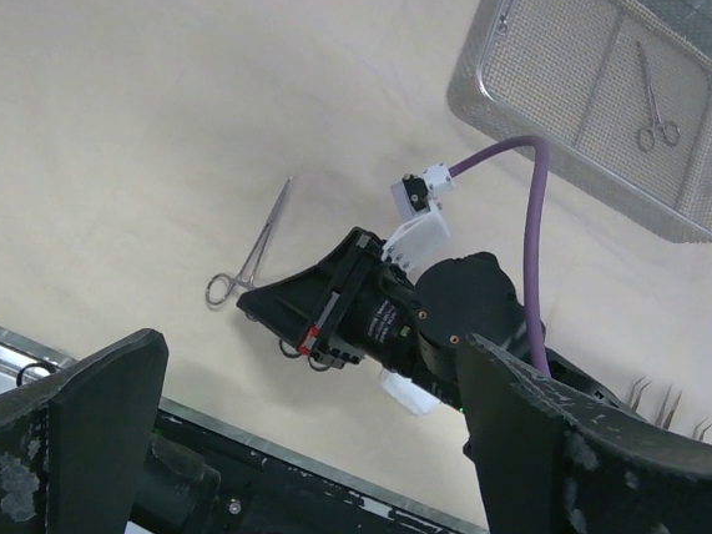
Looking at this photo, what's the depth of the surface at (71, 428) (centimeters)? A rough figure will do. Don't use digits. Nine centimetres.
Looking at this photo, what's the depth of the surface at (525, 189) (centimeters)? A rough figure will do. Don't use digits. Fifty-seven centimetres.
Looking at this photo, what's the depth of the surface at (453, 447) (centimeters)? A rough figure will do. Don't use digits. Fifty-three centimetres.
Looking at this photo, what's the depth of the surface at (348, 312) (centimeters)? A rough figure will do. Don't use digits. Thirty-eight centimetres.
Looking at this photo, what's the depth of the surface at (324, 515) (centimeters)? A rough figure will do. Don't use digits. Forty-nine centimetres.
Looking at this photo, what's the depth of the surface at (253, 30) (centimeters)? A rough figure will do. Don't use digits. Forty-eight centimetres.
